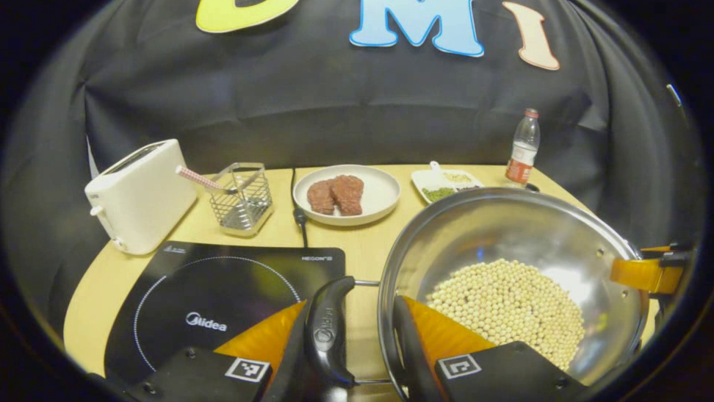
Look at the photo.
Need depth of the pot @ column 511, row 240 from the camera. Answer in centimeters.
23 centimetres
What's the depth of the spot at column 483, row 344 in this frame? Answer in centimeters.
8 centimetres
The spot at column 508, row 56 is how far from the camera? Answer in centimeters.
48 centimetres
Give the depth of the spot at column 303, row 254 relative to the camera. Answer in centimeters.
29 centimetres
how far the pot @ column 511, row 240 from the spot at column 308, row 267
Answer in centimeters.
25 centimetres
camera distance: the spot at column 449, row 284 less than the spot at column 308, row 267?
Yes
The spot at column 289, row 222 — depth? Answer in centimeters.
44 centimetres
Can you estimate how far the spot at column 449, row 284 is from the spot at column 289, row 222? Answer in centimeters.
32 centimetres
